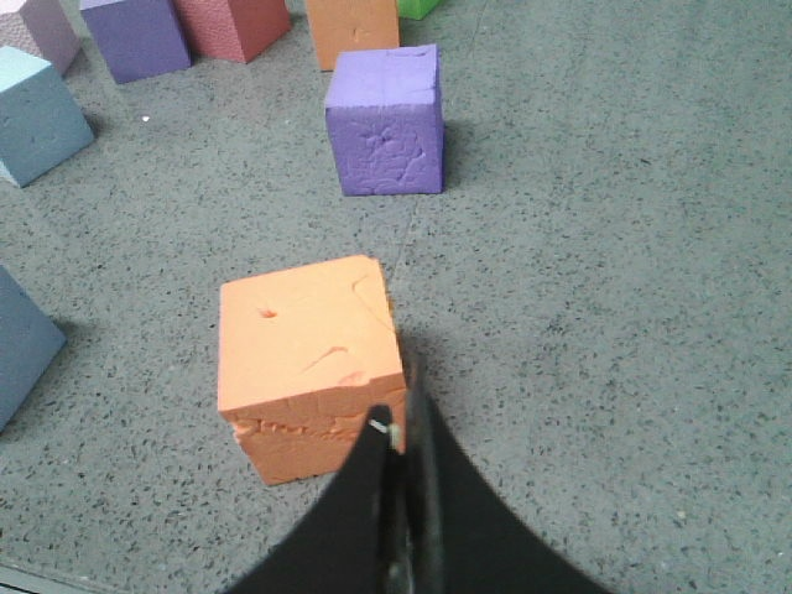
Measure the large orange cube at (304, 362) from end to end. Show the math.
Actual size ≈ 8.1 cm
Opposite edges: (285, 270), (328, 470)
Size in pixels = √((328 - 285)² + (470 - 270)²) = 205 px
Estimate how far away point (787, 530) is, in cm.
21.4
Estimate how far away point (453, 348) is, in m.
0.281
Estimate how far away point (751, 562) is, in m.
0.209
